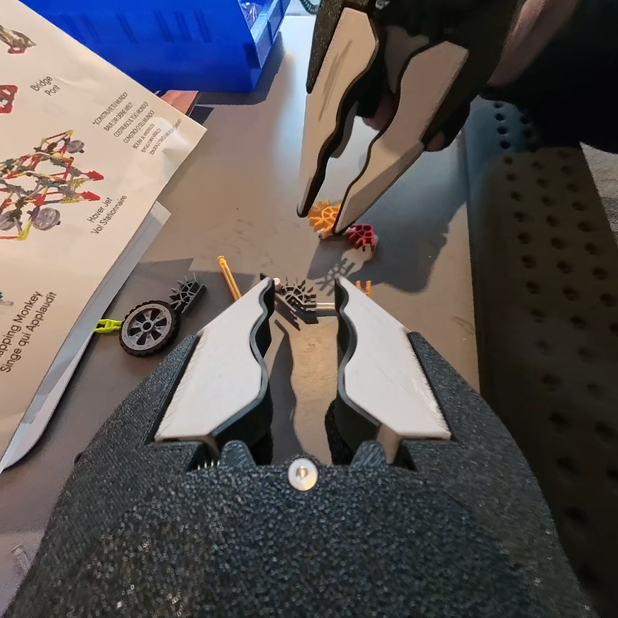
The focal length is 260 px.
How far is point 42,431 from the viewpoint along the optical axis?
0.568ft

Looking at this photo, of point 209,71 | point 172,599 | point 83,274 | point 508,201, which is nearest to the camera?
point 172,599

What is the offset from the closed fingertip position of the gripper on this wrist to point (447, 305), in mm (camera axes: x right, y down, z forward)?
(106, 13, 48)

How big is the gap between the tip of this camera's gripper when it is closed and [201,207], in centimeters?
17.5

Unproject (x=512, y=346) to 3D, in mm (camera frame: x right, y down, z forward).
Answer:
(128, 24, 163)

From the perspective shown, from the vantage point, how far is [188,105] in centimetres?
29.4

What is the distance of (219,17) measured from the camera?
0.274m

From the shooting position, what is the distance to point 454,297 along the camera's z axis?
20.2cm

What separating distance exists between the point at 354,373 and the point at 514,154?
0.281m

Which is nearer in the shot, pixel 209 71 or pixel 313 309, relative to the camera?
pixel 313 309

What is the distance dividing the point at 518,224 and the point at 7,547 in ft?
1.304

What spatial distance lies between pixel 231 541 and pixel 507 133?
355 millimetres

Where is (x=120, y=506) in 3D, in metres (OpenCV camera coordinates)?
(-0.037, 0.038, 0.050)

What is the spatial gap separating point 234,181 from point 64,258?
215 millimetres

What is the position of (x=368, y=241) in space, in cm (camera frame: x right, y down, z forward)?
(5.2, -5.9, 22.7)

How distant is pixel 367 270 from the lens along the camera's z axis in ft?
0.710

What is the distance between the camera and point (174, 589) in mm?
38

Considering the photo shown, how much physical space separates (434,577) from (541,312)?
0.624 feet

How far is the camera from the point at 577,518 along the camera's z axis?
0.125 m

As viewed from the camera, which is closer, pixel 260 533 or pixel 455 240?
pixel 260 533

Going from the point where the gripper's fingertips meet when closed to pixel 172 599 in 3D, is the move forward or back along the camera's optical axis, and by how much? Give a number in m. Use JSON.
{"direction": "back", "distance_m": 0.114}

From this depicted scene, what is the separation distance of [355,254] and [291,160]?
14.1cm

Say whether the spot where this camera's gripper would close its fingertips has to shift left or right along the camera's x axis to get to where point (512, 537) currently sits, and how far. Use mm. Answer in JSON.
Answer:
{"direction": "right", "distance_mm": 36}

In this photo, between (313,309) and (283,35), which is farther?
(283,35)

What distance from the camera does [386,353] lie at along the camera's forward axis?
8.5 cm

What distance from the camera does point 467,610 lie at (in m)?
0.037

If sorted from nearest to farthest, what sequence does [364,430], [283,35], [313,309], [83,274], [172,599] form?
[172,599]
[364,430]
[83,274]
[313,309]
[283,35]
